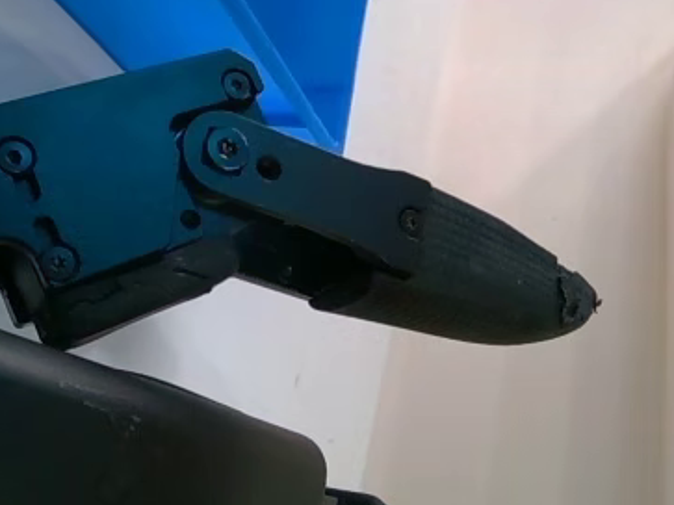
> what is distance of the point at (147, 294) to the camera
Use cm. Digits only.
8.4
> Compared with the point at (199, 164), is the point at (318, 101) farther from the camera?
yes
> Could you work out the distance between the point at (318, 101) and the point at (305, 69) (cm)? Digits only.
1.9
